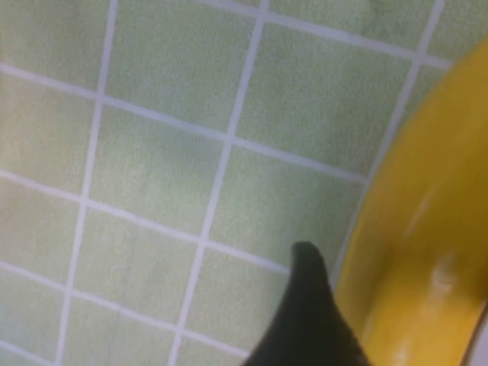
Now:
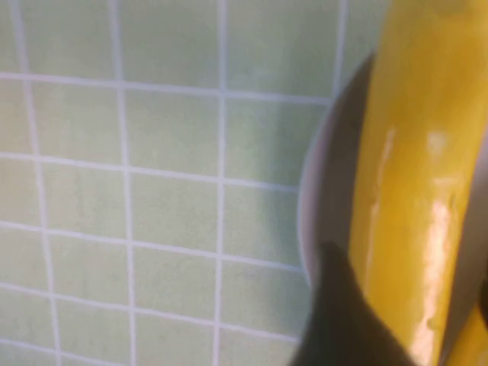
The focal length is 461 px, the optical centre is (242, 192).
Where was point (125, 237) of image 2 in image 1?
[175, 323]
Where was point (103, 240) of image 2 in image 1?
[144, 320]
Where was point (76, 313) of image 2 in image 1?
out of view
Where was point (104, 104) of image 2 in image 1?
[198, 157]
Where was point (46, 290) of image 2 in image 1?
[50, 359]
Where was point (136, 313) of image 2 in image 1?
out of view
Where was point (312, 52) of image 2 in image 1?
out of view
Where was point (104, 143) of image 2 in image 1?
[182, 205]
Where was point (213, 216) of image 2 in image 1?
hidden
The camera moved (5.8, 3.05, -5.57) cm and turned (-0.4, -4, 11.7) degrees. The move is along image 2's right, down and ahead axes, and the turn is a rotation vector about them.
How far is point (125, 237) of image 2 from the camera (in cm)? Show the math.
In image 1: (175, 323)
Lens distortion: small
Without the rotation = (175, 323) rotated by (0.4, 4, -11.7) degrees = (235, 326)
Disparity in x = 235 - 125 = 110 px
Pixels from centre = 235 - 242 = -7 px
Depth = (focal length * move right - pixels from centre * move ahead) / disparity = (461 * 5.8 - (-7) * (-5.57)) / 110 = (2673.8 - 38.99) / 110 = 2634.81 / 110 = 24.0 cm
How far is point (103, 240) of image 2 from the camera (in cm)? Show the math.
In image 1: (144, 320)
Lens distortion: small
Without the rotation = (144, 320) rotated by (0.4, 4, -11.7) degrees = (204, 329)
Disparity in x = 204 - 103 = 101 px
Pixels from centre = 204 - 242 = -38 px
Depth = (focal length * move right - pixels from centre * move ahead) / disparity = (461 * 5.8 - (-38) * (-5.57)) / 101 = (2673.8 - 211.66) / 101 = 2462.14 / 101 = 24.4 cm
